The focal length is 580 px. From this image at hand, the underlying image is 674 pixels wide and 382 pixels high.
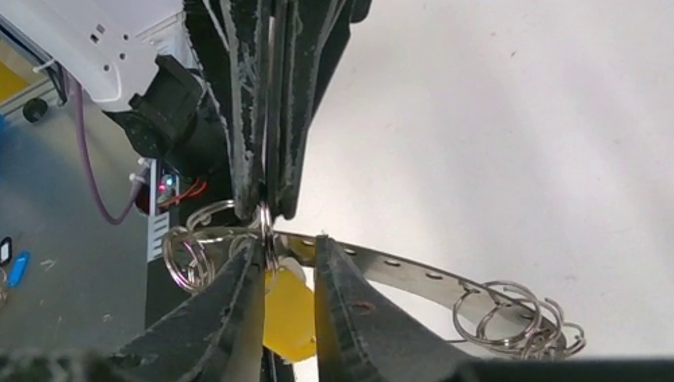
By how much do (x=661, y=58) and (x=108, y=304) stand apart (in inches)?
22.68

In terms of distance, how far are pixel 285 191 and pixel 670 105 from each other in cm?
43.5

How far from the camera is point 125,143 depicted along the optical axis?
74.1cm

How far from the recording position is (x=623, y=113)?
0.486m

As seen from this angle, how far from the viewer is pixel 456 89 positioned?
0.568m

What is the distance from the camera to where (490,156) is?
0.516 m

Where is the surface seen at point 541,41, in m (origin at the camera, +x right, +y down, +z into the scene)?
(0.191, -0.141, 0.556)

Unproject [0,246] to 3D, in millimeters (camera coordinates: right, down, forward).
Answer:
(-449, 75, 741)

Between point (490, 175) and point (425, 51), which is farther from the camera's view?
point (425, 51)

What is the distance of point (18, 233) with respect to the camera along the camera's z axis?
2.422ft

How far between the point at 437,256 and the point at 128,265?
0.344m

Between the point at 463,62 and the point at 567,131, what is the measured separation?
0.433ft

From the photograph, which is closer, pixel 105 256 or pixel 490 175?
pixel 490 175

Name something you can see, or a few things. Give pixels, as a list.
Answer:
- yellow key (291,320)
- keyring (424,276)

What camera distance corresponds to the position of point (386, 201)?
534mm

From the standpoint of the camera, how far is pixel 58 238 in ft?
2.303

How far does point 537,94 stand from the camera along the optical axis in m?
0.528

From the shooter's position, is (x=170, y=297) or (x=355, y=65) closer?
(x=170, y=297)
